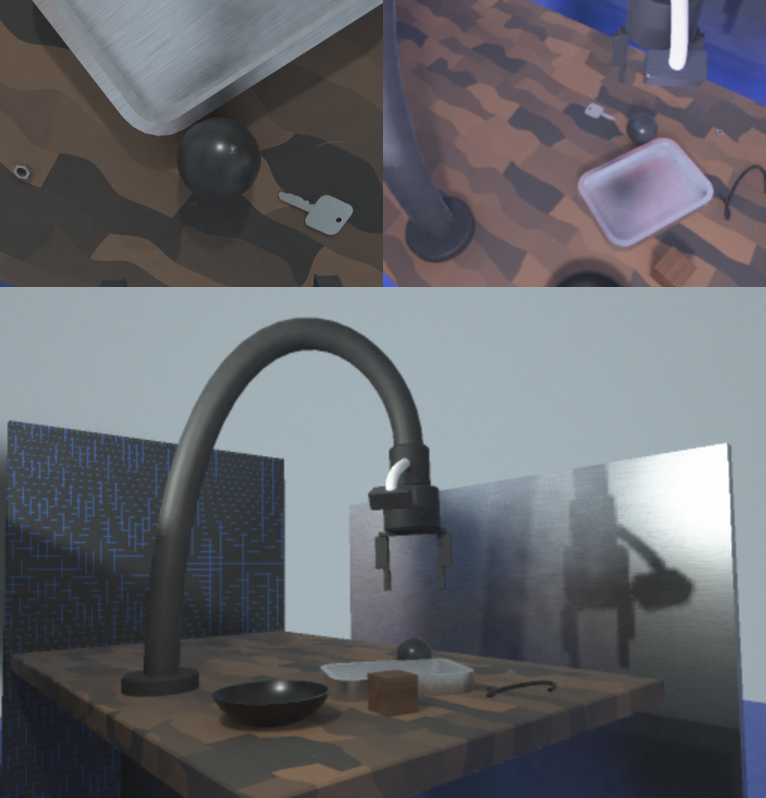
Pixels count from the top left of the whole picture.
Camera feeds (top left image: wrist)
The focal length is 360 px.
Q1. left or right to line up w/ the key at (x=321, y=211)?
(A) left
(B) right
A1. (B) right

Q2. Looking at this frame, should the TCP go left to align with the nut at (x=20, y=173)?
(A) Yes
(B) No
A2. (A) Yes

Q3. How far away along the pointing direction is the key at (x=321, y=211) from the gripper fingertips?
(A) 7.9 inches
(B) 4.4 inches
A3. (B) 4.4 inches

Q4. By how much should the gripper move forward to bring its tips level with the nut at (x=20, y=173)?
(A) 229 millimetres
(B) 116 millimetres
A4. (B) 116 millimetres

